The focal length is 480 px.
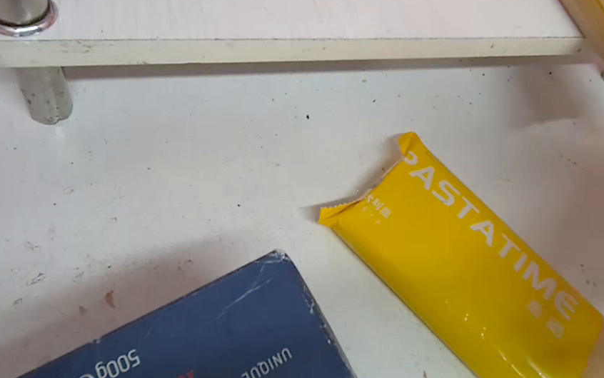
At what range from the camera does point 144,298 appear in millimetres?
247

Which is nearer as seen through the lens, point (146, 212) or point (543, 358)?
point (543, 358)

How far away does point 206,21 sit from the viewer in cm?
26.1

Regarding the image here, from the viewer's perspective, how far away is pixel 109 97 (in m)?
0.305

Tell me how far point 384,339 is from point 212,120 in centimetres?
16.2

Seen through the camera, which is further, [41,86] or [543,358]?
[41,86]

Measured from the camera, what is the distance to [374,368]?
0.810 ft

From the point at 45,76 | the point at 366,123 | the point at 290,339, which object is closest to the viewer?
the point at 290,339

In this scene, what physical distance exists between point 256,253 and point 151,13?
131 millimetres

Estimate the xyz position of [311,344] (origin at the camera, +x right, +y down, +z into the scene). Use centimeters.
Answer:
(0.4, 5.2, 17.4)

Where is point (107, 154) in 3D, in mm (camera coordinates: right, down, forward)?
(-109, -19, 284)

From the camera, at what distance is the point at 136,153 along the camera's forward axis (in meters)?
0.288

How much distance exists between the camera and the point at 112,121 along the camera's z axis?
296 mm

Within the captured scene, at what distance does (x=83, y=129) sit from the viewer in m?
0.290

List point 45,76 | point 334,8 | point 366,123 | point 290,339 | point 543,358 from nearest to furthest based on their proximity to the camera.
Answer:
point 290,339 < point 543,358 < point 45,76 < point 334,8 < point 366,123

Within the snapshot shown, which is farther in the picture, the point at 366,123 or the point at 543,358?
the point at 366,123

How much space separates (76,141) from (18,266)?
0.073 metres

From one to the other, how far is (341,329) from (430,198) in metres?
0.086

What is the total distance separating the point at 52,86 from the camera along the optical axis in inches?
10.58

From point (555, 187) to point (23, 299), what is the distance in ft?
1.088

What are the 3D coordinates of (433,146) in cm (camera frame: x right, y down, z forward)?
(9.4, -2.8, 33.3)

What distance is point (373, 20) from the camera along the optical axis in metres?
0.290

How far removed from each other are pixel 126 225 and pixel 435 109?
22.5 cm
